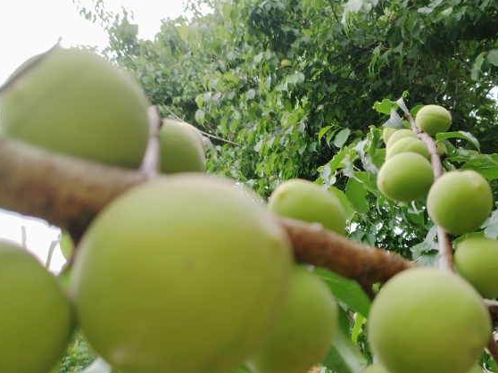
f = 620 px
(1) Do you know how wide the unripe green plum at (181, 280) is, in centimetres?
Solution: 3.6 centimetres.
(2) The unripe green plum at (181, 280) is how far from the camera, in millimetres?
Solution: 106 millimetres.
